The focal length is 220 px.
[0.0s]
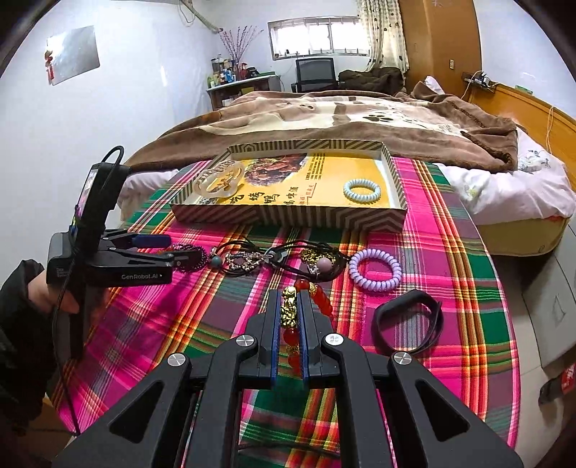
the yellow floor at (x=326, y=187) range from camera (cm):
32
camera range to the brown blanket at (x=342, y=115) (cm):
87
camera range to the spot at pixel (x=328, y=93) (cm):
140
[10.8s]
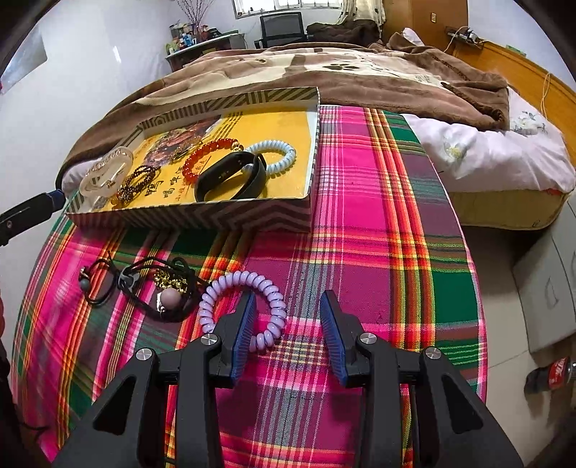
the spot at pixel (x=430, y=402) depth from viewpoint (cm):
4
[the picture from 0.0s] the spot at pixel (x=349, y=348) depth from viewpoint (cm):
7
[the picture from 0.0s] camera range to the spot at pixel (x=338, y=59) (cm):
183
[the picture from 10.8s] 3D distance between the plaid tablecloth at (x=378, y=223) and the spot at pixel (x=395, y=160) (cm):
9
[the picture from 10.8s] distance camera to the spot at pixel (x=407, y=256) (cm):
14
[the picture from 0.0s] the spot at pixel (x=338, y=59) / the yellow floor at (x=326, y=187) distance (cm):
254
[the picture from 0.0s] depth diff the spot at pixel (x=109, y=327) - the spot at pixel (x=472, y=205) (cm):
-22
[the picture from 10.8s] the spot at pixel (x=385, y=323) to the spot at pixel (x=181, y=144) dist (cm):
31
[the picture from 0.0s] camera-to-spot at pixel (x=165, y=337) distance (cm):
18
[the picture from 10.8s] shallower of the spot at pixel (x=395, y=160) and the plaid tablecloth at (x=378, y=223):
plaid tablecloth at (x=378, y=223)
